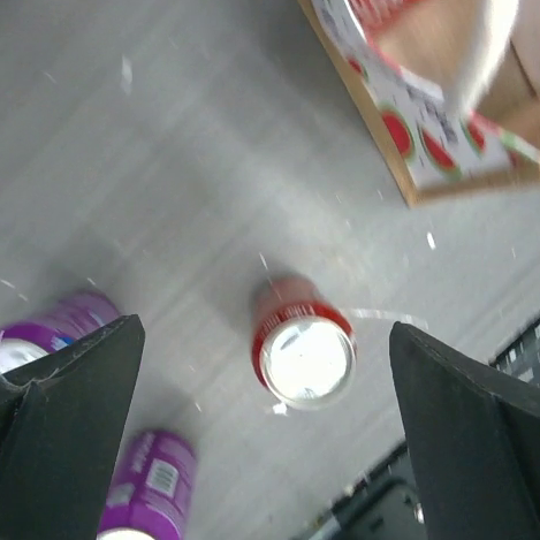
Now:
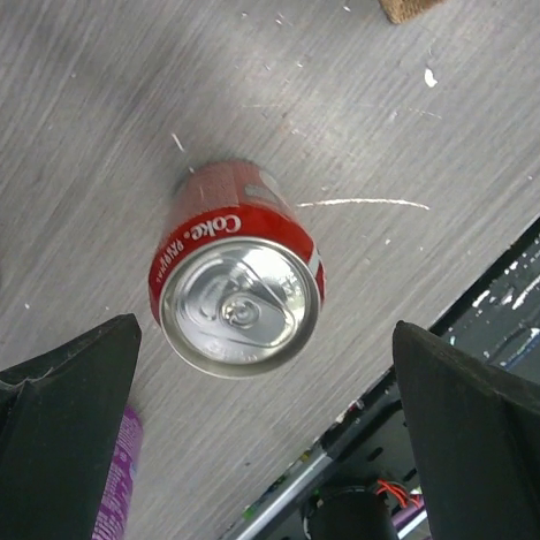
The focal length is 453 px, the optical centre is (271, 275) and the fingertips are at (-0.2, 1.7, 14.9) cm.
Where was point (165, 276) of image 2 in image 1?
[267, 337]
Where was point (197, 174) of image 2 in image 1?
[275, 283]
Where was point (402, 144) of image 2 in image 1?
[411, 281]
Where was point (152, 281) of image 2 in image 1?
[257, 340]
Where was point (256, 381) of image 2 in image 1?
[288, 443]
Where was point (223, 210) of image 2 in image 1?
[303, 301]
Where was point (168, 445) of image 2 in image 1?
[212, 489]
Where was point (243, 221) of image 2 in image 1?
[315, 310]
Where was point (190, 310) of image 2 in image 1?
[278, 359]
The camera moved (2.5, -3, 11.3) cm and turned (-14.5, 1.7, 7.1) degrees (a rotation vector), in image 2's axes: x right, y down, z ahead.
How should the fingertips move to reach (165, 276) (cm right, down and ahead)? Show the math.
In image 1: (267, 337)
Lens distortion: small
Without the rotation = (267, 337) rotated by (14.5, -1.7, -7.1) degrees = (254, 223)
Shift in x = 254 - 165 = 89 px
Pixels from centre = 254 - 271 = -17 px
Depth = (focal length · move right - pixels from centre · move ahead) / shift = (453 · 2.5 - (-17) · 11.3) / 89 = (1132.5 - (-192.1)) / 89 = 1324.6 / 89 = 14.9 cm
Right of the camera = (x - centre x) · depth / focal length = (165 - 271) · 14.9 / 453 = -3.5 cm
Down from the camera = (y - centre y) · depth / focal length = (276 - 275) · 14.9 / 453 = 0.0 cm
Offset = (right, down, depth) - fingertips = (-3.5, 0.0, 14.9) - (-0.2, 1.7, 14.9) = (-3.3, -1.7, 0.0) cm
If I closed now, would that point be between the fingertips? maybe
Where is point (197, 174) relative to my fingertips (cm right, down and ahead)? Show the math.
In image 1: (275, 283)
Lens distortion: small
Without the rotation = (275, 283) rotated by (14.5, -1.7, -7.1) degrees = (255, 167)
Shift in x = 255 - 197 = 58 px
Pixels from centre = 255 - 271 = -16 px
Depth = (focal length · move right - pixels from centre · move ahead) / shift = (453 · 2.5 - (-16) · 11.3) / 58 = (1132.5 - (-180.8)) / 58 = 1313.3 / 58 = 22.6 cm
Right of the camera = (x - centre x) · depth / focal length = (197 - 271) · 22.6 / 453 = -3.7 cm
Down from the camera = (y - centre y) · depth / focal length = (174 - 275) · 22.6 / 453 = -5.0 cm
Offset = (right, down, depth) - fingertips = (-3.7, -5.0, 22.6) - (-0.2, 1.7, 14.9) = (-3.5, -6.7, 7.7) cm
If I closed now, would that point be between the fingertips? no
